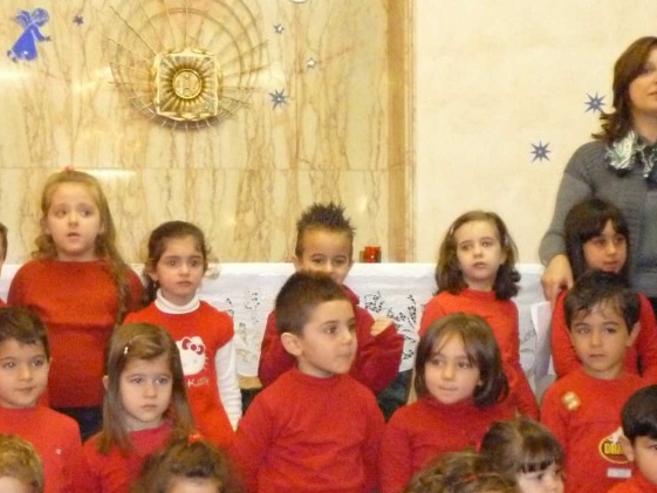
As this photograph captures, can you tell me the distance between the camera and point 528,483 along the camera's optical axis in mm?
3145

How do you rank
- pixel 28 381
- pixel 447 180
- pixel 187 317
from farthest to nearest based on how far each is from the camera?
pixel 447 180, pixel 187 317, pixel 28 381

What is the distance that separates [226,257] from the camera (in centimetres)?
799

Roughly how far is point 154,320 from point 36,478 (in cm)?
103

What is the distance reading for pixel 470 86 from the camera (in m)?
7.83

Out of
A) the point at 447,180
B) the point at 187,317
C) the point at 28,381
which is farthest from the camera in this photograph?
the point at 447,180

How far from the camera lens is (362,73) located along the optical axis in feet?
26.7

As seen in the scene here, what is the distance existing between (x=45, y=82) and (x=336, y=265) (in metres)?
3.98

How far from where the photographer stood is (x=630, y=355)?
398 cm

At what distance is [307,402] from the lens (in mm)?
3550

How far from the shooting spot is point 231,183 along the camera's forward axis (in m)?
7.94

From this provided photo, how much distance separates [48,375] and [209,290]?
3.13 ft

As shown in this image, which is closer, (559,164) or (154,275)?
(154,275)

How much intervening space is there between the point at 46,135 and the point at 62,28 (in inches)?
26.3

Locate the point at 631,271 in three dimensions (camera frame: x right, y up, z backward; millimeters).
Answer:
(1057, -89, -4341)

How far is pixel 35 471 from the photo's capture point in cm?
298

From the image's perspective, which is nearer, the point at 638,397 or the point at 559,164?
the point at 638,397

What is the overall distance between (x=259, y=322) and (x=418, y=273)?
630 millimetres

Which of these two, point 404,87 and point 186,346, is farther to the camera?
point 404,87

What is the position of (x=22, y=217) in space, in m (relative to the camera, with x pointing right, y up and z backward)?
(-1.89, 0.18, -7.60)

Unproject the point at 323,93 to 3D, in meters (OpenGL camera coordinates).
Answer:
(-0.03, 0.99, -8.08)

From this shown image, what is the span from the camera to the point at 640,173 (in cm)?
438

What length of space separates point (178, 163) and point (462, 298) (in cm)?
402
